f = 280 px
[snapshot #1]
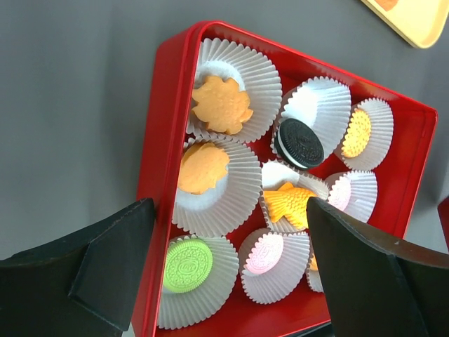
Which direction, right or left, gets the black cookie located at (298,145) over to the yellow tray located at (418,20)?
Right
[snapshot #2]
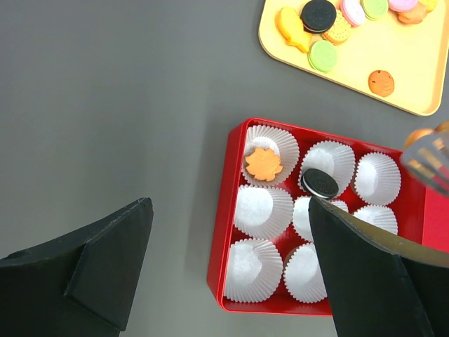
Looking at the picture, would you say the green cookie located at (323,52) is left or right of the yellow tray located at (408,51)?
Left
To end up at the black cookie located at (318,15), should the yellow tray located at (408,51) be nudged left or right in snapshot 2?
Left
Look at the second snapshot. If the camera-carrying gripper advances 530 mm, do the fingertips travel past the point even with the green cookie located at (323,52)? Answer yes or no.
Yes
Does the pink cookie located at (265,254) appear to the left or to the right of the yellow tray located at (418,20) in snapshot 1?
Left
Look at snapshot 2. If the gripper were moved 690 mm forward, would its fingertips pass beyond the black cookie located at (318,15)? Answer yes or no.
Yes
